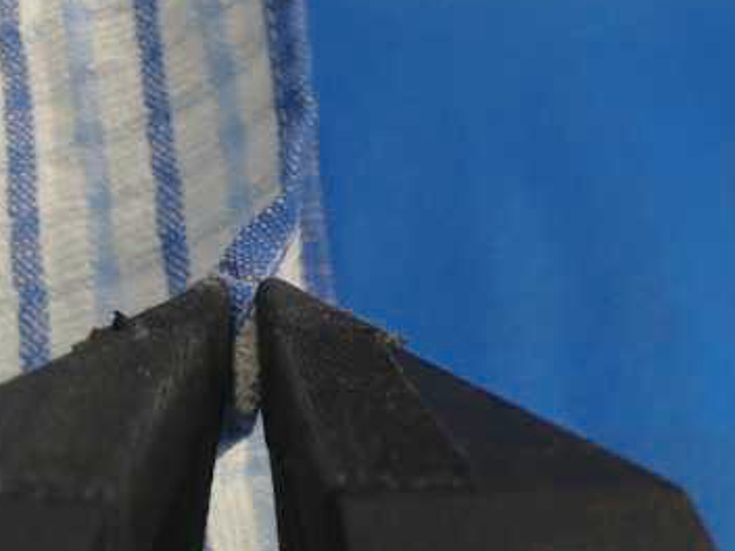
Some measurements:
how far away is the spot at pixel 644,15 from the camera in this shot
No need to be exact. 12 inches
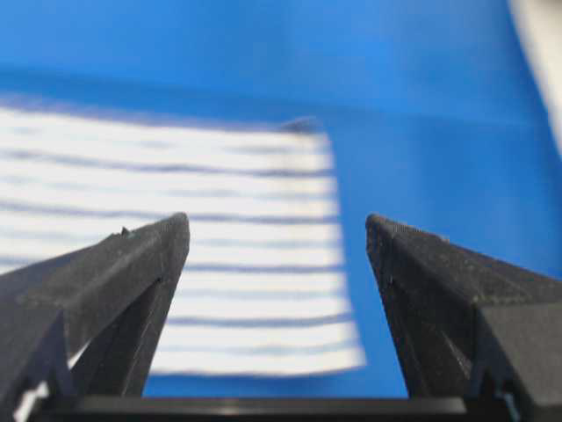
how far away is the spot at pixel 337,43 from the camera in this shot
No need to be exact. 14 inches
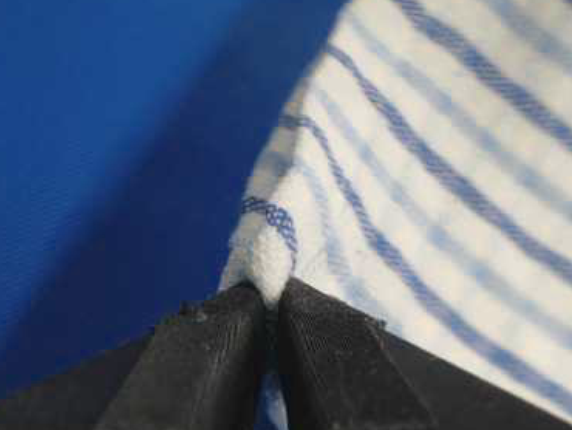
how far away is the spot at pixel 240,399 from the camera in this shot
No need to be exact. 5 inches
